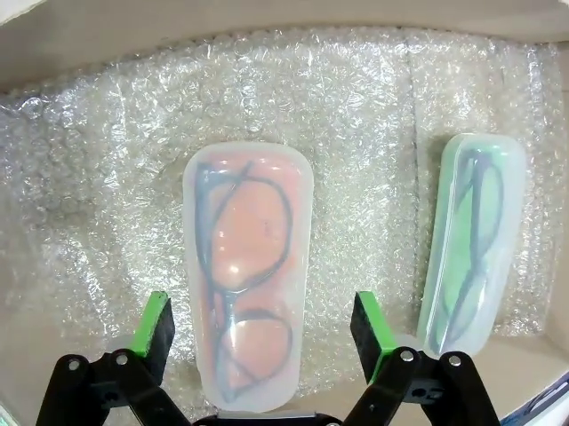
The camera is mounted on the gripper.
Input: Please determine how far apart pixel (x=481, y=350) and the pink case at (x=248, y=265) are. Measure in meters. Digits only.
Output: 0.202
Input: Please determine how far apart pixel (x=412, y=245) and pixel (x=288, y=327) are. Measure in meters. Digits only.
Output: 0.093
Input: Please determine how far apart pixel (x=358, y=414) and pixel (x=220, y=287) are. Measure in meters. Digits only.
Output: 0.118
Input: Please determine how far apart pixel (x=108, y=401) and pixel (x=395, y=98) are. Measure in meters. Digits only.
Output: 0.196
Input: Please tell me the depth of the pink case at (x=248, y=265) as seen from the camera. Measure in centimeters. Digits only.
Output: 17.7
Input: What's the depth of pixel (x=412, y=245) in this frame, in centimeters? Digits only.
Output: 19.2
